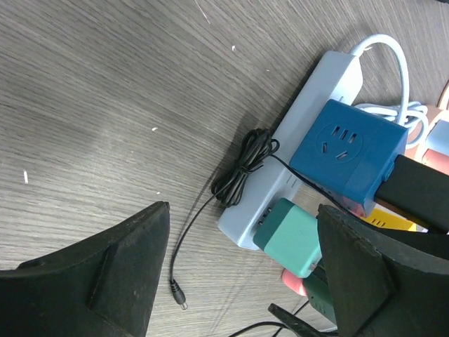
### Robot, how far forward along the tool axis is the teal charger at [285, 238] from your fingertips in millimetres?
19mm

### Moving forward 50mm along where it's aimed, does the hand stay short of the black adapter at [419, 193]?
No

### Give me the side offset to the black adapter at [419, 193], measured from the fingertips. Report lengths in millimetres.
Right by 112mm

### Give the lateral move that would center the gripper on the teal charger at [285, 238]. Report lengths in millimetres.
Right by 30mm

